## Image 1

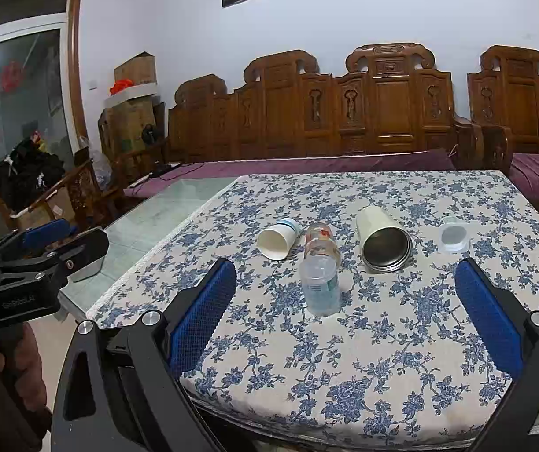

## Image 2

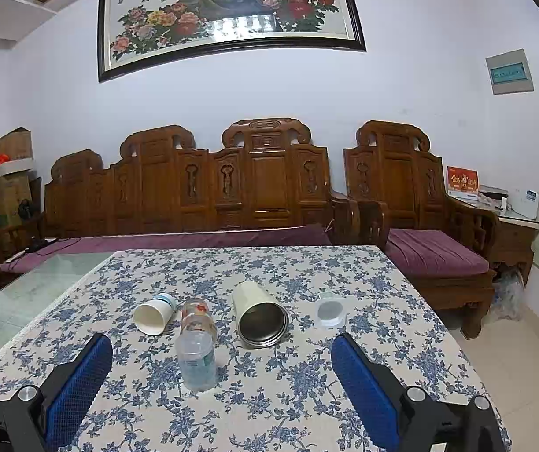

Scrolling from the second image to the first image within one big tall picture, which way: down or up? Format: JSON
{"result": "down"}
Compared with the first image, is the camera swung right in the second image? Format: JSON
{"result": "yes"}
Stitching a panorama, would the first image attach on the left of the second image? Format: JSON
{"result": "yes"}
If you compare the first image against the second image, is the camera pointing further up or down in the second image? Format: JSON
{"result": "up"}
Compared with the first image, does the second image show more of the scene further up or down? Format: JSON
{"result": "up"}
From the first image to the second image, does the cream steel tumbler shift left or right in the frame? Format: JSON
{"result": "left"}
